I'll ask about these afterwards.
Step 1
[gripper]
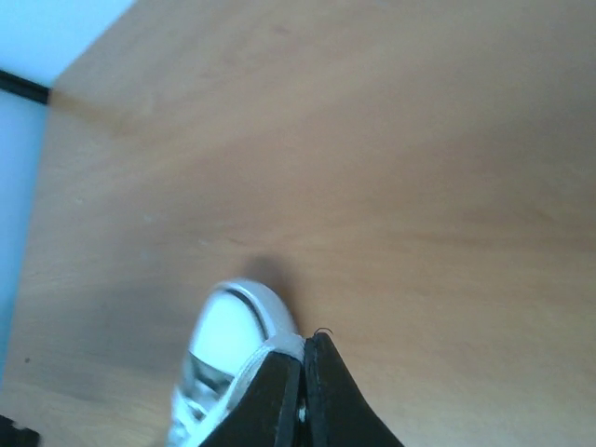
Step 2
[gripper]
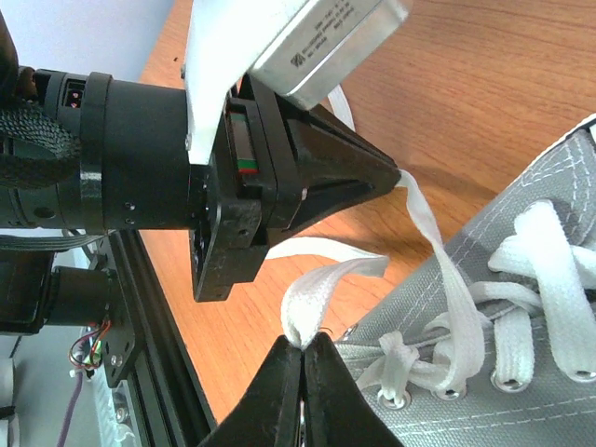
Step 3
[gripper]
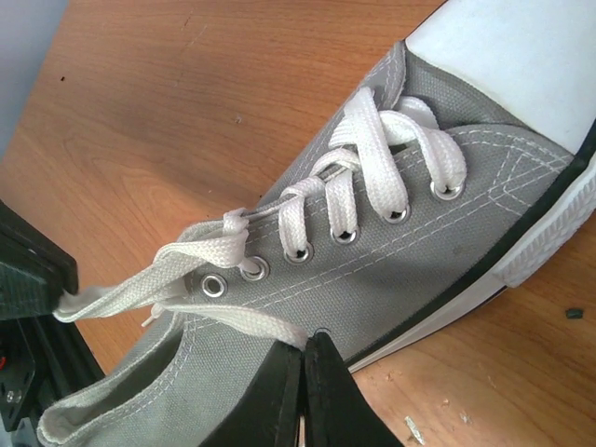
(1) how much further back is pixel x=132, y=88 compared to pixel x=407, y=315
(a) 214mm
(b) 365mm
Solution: (a) 214mm
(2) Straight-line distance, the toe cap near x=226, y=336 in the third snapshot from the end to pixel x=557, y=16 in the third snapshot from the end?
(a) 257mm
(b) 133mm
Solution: (a) 257mm
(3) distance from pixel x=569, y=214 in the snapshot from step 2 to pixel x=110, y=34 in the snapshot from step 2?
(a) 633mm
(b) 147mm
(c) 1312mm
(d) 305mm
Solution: (a) 633mm
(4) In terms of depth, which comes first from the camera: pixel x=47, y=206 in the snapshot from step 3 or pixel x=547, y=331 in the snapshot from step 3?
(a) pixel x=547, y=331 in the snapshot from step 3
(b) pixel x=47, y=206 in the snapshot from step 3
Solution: (a) pixel x=547, y=331 in the snapshot from step 3
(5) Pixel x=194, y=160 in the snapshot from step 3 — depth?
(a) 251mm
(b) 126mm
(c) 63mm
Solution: (a) 251mm
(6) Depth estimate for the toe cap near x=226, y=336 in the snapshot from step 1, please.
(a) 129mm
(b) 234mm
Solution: (b) 234mm
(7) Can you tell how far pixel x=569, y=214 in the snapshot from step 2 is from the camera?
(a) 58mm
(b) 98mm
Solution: (b) 98mm
